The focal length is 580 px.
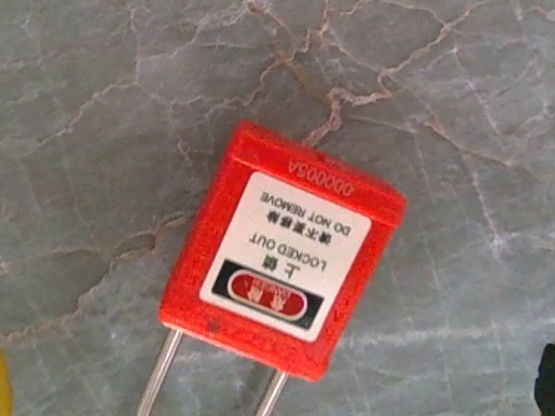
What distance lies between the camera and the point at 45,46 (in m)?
0.126

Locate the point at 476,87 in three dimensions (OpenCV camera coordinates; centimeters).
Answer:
(4.6, -2.8, 13.4)

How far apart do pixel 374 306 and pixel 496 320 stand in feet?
0.104

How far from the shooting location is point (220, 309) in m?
0.124

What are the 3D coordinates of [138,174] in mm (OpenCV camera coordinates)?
(-33, -8, 135)

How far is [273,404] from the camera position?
153mm

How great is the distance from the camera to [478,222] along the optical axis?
143 millimetres

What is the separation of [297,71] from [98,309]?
0.075 m

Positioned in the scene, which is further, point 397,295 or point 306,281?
point 397,295

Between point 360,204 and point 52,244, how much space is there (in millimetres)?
74

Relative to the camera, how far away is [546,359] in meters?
0.094

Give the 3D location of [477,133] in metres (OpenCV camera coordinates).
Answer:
(0.047, -0.018, 0.137)

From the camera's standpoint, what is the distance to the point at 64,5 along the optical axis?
124mm

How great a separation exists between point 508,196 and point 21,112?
11.7 cm

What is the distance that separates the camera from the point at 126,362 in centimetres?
14.8

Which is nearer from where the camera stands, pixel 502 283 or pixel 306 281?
pixel 306 281

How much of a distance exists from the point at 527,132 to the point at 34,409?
0.460 ft

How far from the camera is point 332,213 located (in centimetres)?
12.1

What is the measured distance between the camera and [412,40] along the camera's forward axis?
0.131 meters

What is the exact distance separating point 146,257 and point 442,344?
77 millimetres
